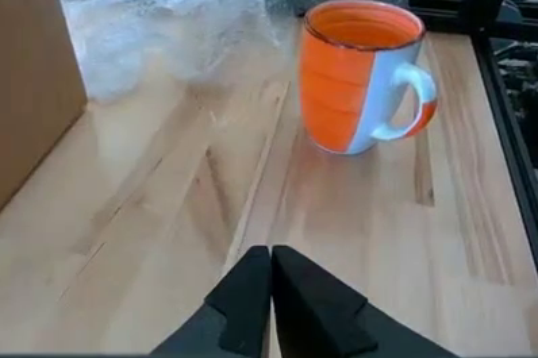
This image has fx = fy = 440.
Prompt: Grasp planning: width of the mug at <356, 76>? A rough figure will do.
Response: The true width of the mug at <356, 76> is 100 mm.

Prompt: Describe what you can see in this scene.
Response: A mug stands on a light surface with visible wood grain, with crumpled clear material behind it and a plain brown panel or box side at the left. Black gripper fingers reach in from the bottom, and a dark frame runs along the right edge.

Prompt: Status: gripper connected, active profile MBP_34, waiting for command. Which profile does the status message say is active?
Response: MBP_34

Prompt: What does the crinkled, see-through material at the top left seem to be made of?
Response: Clear plastic

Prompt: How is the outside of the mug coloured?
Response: It has a large orange area next to a pale white area, with a dark line around the rim.

